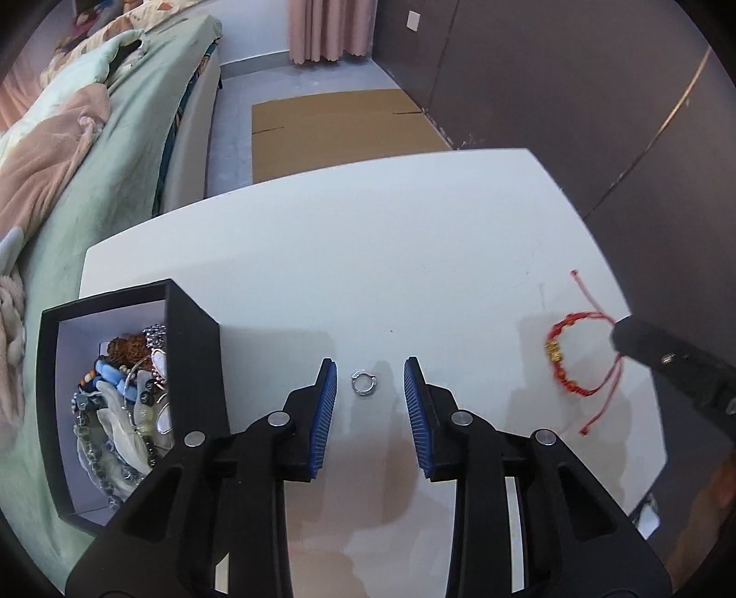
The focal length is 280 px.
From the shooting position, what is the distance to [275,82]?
1.043 meters

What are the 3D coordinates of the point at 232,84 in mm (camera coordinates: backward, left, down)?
(-1037, 703, -1096)

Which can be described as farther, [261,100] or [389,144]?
[261,100]

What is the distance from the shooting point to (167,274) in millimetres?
155

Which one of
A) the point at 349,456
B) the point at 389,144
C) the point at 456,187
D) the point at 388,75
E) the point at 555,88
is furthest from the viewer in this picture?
the point at 388,75

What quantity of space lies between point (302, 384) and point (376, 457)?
0.180 ft

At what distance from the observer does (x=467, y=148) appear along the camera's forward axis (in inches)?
32.60

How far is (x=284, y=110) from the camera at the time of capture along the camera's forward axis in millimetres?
931

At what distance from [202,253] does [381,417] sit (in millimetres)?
151

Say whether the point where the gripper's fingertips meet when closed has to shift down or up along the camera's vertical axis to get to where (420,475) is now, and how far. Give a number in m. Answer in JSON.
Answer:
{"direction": "down", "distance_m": 0.061}

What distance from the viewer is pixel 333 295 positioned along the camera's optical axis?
0.162 metres

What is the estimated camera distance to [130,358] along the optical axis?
0.366 feet

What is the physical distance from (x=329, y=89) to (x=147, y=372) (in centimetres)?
134.2

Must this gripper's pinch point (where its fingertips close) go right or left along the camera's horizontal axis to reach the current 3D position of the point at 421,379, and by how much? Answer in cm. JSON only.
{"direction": "right", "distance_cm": 2.1}

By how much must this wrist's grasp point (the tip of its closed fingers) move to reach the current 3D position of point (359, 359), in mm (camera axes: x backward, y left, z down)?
(-19, 5, 0)

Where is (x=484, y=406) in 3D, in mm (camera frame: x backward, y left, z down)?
(-144, -67, 64)

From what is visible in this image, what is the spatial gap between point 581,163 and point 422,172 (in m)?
0.534

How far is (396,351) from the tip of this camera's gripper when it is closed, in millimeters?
28

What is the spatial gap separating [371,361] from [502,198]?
169 mm

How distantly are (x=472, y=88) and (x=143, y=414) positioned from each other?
102.1cm

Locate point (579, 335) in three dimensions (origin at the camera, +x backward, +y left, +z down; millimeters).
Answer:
(-165, -156, 29)

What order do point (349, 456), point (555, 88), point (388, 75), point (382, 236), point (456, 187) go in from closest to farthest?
1. point (349, 456)
2. point (382, 236)
3. point (456, 187)
4. point (555, 88)
5. point (388, 75)

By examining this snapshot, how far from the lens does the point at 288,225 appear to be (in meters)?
0.178

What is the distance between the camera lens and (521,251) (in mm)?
187

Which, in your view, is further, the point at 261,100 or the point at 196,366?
the point at 261,100

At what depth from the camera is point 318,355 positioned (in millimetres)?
148

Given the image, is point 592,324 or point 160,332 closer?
point 160,332
